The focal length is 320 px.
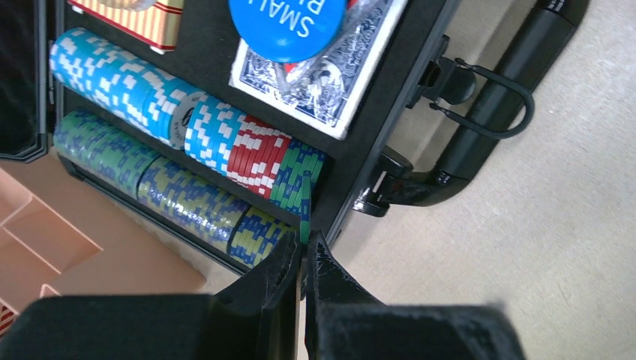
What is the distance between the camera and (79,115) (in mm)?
207

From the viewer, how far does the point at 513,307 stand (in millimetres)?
223

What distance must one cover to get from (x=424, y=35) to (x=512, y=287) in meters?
0.18

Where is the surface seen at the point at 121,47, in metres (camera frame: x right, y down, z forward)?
(-0.117, -0.078, 0.185)

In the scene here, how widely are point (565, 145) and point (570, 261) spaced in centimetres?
7.6

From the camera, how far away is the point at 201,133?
0.17 meters

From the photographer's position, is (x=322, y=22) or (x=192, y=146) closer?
(x=322, y=22)

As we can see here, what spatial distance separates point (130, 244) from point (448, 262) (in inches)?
10.67

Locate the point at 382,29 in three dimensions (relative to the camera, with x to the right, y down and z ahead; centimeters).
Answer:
(2.5, -6.4, 13.4)

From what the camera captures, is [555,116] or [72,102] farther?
[72,102]

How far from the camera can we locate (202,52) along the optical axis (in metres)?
0.17

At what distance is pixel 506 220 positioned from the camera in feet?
0.67

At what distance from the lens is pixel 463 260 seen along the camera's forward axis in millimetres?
222

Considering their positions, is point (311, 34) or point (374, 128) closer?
point (311, 34)

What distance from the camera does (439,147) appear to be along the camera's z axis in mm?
199

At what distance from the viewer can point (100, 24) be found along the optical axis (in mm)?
182

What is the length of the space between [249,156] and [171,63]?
70 mm

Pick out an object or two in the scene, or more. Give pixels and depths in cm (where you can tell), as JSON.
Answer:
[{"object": "green chip", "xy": [304, 214]}, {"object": "blue-white card deck", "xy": [330, 90], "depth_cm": 15.0}]
